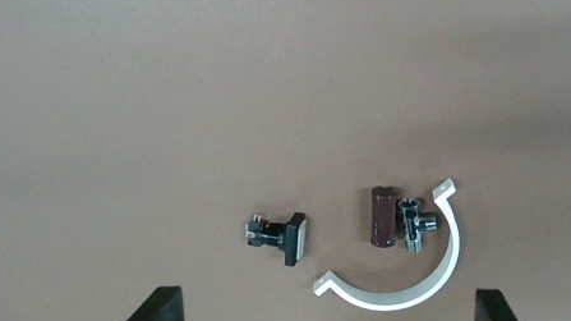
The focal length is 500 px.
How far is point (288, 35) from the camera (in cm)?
50.4
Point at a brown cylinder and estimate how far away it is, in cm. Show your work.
Location: (383, 227)
Endpoints: (383, 247), (385, 187)
Size in pixels = √((385 - 383)² + (247 - 187)²) = 60 px
Physical size ≈ 6.5 cm
Distance from the camera = focal length × physical size / size in pixels = 500 × 6.5 / 60 = 54.2 cm
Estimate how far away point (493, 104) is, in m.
0.525
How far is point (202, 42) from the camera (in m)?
0.505
